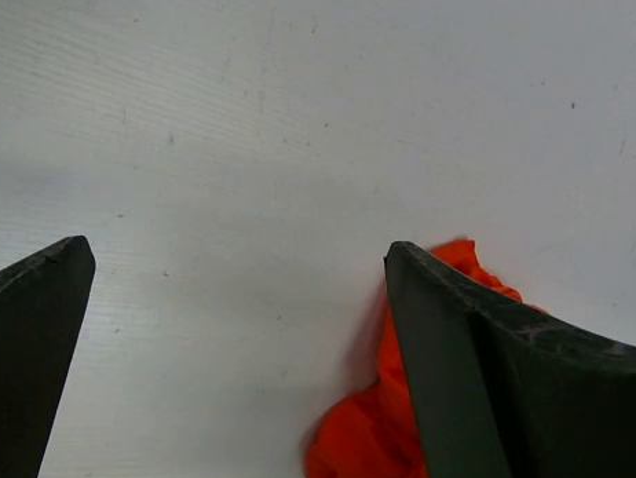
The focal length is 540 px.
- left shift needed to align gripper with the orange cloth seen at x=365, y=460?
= No.
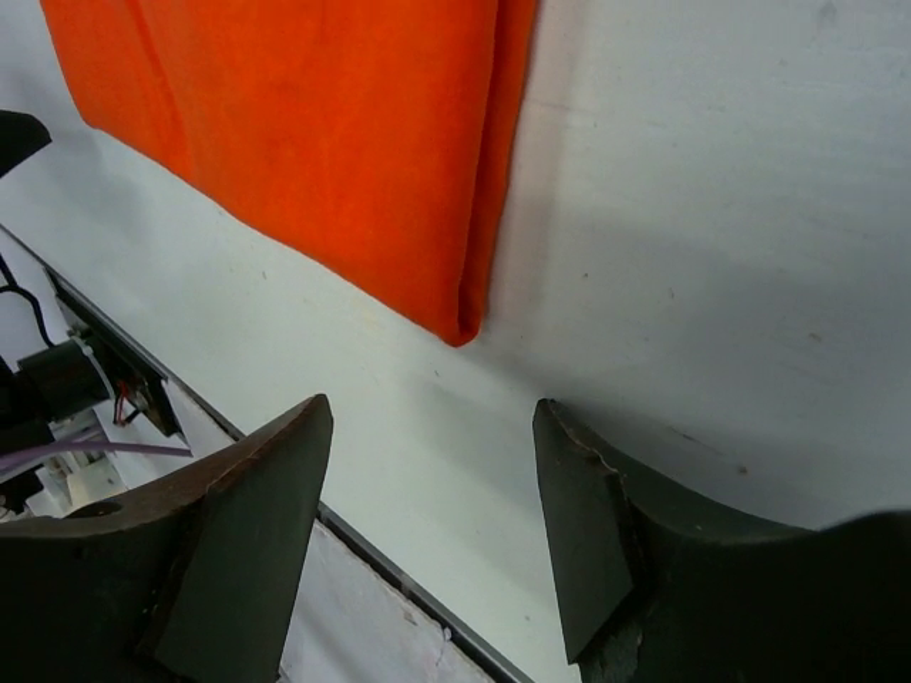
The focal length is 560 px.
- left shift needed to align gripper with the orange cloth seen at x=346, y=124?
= Yes.
